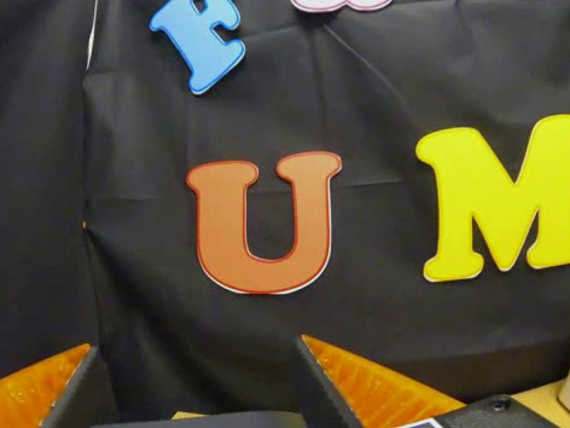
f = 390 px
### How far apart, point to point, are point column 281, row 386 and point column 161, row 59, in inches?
Estimated: 33.6 inches.

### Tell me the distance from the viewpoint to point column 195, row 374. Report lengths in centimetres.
Roughly 77.6 centimetres.

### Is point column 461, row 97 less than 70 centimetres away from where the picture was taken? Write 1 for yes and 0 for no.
1

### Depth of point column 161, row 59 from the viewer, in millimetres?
Depth: 782 millimetres.

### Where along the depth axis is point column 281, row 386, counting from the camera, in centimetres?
Roughly 71.5 centimetres from the viewpoint.

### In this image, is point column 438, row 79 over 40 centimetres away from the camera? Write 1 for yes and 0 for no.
1

